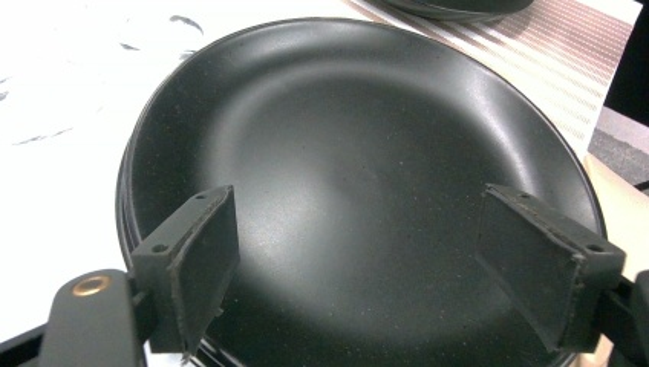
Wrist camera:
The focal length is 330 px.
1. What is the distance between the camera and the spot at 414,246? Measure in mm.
151
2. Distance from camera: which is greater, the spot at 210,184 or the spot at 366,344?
spot at 210,184
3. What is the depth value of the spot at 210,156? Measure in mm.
157
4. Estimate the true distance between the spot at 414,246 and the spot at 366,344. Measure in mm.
49
